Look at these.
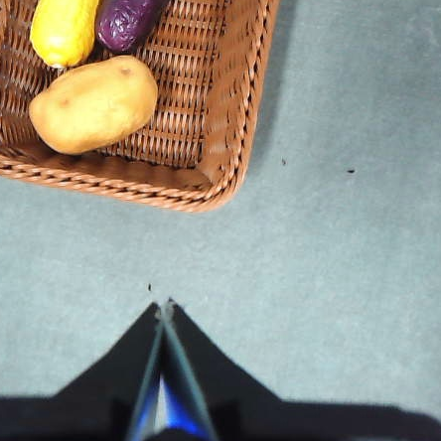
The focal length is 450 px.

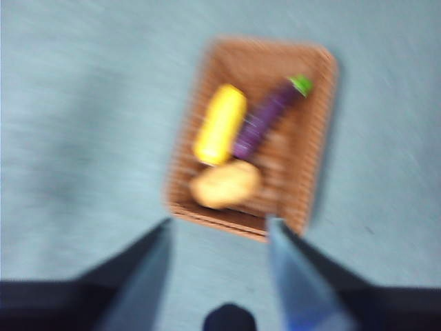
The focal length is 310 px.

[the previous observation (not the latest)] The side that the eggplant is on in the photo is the left.
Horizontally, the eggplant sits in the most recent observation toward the right.
